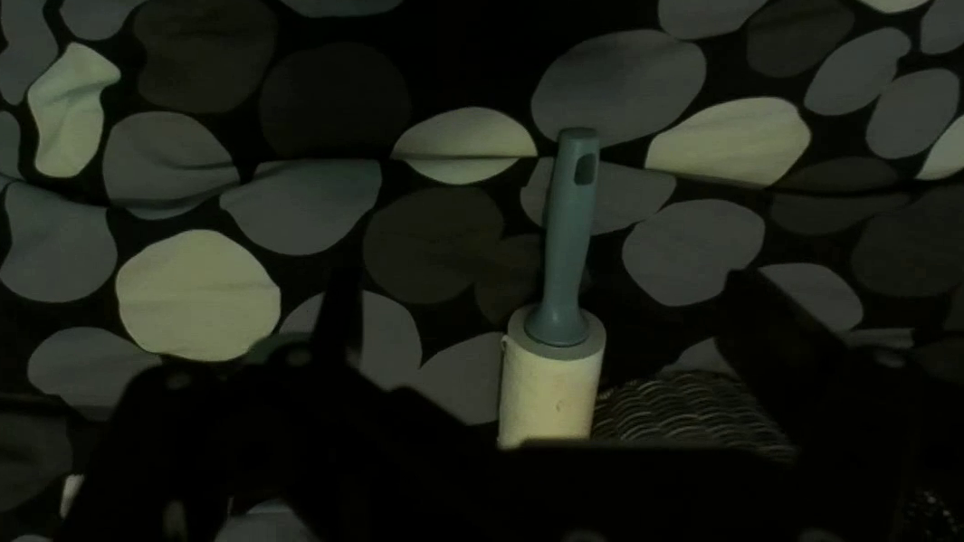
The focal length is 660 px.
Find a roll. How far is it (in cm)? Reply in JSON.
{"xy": [550, 375], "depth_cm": 39.9}
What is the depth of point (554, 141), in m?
0.370
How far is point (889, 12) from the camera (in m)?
0.341
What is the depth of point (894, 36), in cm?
34.7
